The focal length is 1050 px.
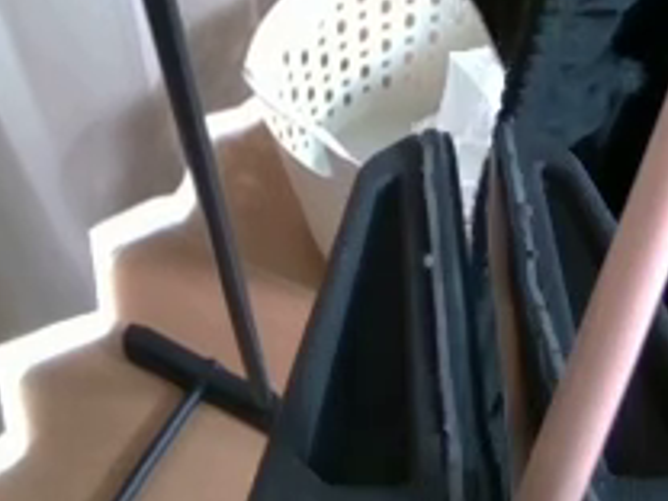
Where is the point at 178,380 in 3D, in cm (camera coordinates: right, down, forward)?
(-18.7, 15.6, 127.6)

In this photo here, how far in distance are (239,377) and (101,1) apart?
1.514ft

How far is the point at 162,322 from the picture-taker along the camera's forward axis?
4.392 feet

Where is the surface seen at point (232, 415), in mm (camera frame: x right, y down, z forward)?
(-120, 196, 1257)

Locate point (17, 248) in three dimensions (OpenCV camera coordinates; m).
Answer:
(-0.342, -0.003, 1.147)

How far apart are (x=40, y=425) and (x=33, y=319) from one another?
0.13 m

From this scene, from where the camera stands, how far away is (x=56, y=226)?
1.17m

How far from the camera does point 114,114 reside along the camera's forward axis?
1239 mm

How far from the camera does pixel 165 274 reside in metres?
1.38

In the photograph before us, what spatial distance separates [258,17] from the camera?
1.41 metres

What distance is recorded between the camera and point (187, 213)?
142.5 centimetres

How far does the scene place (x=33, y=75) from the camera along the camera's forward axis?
1129mm

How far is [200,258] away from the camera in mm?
1390

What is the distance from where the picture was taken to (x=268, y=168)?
1.45 metres
